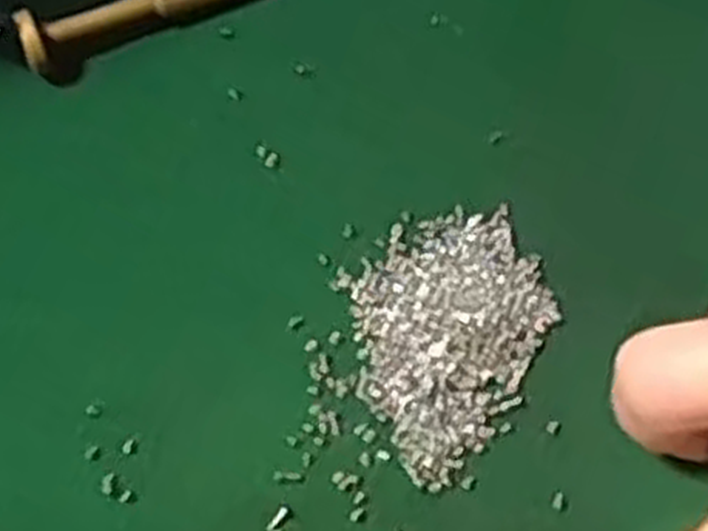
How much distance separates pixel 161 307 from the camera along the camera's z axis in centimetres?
25.8

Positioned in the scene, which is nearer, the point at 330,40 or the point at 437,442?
the point at 437,442

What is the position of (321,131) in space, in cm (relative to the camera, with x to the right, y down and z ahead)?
(-0.8, -3.2, 27.3)

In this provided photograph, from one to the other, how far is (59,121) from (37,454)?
7.9cm

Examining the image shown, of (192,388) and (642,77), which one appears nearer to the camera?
(192,388)

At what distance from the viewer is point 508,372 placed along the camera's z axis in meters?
0.252

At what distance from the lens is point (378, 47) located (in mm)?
282

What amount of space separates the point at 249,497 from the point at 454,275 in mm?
66

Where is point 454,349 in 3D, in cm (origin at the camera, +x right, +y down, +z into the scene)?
(2.2, 1.8, 25.0)

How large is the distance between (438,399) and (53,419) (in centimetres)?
8.3

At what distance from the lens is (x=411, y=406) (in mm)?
248

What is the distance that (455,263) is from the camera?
259 mm

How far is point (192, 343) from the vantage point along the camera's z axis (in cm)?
25.5

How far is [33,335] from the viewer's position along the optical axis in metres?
0.256

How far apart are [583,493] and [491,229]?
6.1cm

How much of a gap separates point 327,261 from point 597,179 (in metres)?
0.066

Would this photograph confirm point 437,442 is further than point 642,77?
No

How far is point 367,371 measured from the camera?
0.252 metres

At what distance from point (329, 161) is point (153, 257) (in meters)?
0.047

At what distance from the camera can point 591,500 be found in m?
0.243

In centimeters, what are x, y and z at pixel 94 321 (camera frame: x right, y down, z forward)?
(-5.8, 1.3, 25.7)
